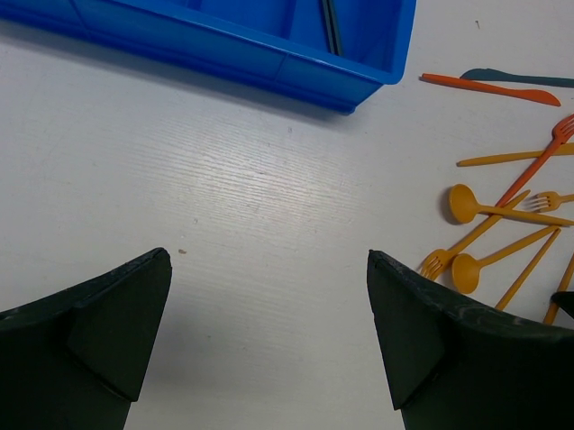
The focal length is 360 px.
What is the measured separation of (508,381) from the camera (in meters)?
0.06

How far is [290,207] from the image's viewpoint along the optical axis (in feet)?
1.11

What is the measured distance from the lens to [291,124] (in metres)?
0.34

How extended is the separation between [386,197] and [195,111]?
204 millimetres

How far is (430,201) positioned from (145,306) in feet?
1.06

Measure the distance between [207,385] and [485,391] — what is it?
29.2 cm

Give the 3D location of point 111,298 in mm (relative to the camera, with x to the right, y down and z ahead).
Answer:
(-49, 23, 97)

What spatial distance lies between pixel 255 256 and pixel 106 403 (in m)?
0.23

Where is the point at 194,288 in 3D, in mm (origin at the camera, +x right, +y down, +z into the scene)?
(-83, 65, 312)

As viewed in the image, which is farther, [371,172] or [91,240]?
[371,172]

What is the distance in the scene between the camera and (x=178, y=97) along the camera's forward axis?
320 mm

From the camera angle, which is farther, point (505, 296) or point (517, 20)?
point (517, 20)

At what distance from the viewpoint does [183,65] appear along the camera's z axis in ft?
1.04

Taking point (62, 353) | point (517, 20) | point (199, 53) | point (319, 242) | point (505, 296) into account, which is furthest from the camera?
point (517, 20)

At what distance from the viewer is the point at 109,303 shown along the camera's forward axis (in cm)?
9.6

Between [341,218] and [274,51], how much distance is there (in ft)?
0.54

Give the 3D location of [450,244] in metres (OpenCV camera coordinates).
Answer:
(0.172, 0.031, 0.375)

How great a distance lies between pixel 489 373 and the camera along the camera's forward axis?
6.2 cm

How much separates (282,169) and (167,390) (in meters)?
0.22

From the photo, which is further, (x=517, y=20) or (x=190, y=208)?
(x=517, y=20)

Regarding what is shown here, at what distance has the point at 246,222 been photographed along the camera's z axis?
32.7 centimetres

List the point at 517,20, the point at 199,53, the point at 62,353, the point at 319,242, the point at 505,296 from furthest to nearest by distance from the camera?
the point at 517,20 → the point at 505,296 → the point at 319,242 → the point at 199,53 → the point at 62,353

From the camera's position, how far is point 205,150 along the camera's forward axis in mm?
322
